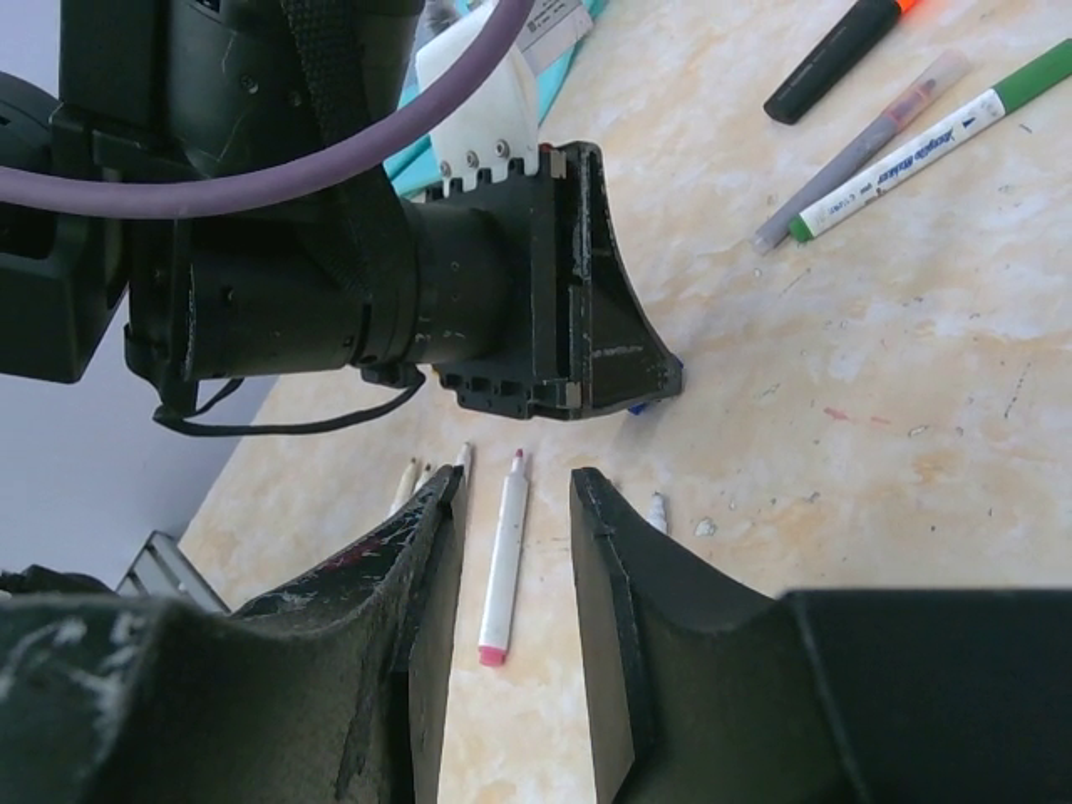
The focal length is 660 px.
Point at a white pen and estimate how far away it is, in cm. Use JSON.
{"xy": [493, 645], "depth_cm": 29.4}
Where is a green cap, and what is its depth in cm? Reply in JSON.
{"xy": [1014, 99], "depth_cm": 26.5}
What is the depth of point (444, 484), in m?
0.140
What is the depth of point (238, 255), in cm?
17.3
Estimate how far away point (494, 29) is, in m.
0.154
